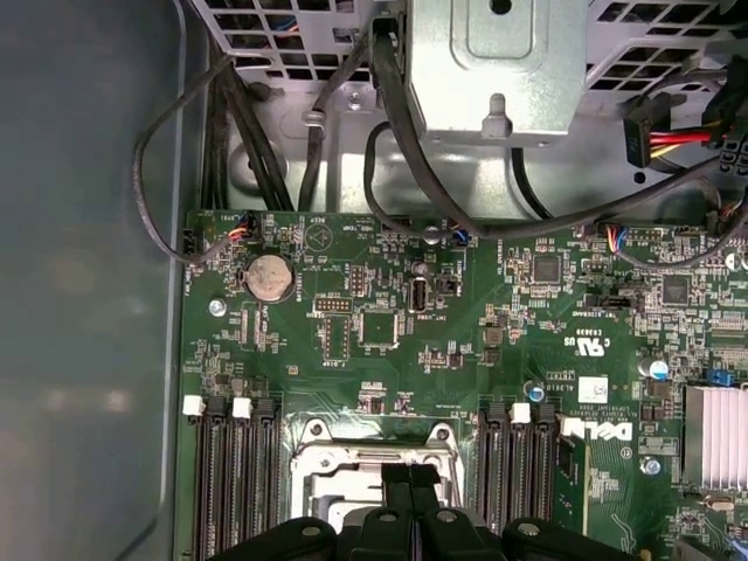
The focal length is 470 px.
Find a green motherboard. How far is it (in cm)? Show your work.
Location: (531, 365)
Endpoints: (181, 386), (740, 386)
Apparent span = 740 - 181 = 559 px
Physical span: about 24.7 cm
Distance = focal length * physical span / apparent span = 470 * 24.7 / 559 = 20.8 cm
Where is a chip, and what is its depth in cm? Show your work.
Location: (676, 285)
Endpoints: (675, 275), (675, 304)
Apparent span = 304 - 275 = 29 px
Physical span: about 1.3 cm
Distance = focal length * physical span / apparent span = 470 * 1.3 / 29 = 21.1 cm
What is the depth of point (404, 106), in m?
0.13
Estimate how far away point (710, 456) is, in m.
0.19
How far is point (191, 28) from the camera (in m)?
0.20
